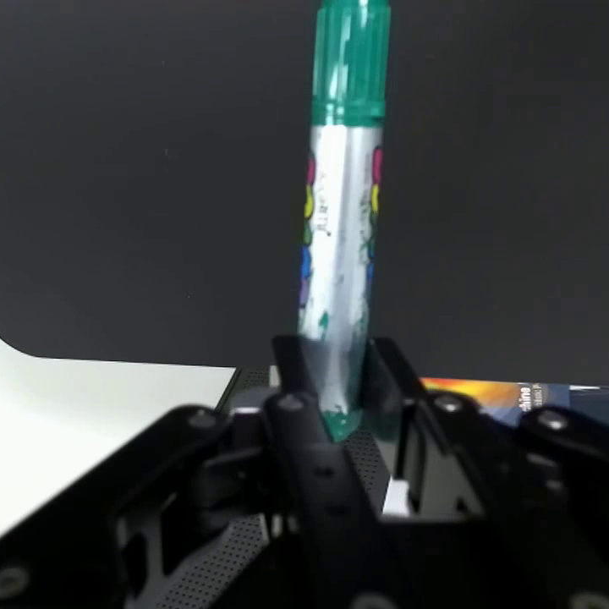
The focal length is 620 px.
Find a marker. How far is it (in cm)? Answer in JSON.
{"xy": [344, 195], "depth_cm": 15.6}
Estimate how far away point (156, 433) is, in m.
0.116
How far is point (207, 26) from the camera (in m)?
0.364
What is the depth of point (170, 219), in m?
0.463
